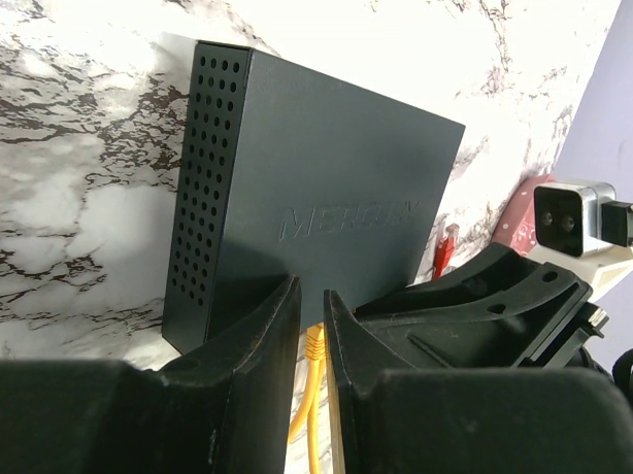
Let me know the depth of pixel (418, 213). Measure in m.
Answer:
0.218 m.
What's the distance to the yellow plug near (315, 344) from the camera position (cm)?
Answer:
20.5 cm.
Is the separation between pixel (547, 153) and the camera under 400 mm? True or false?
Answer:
False.
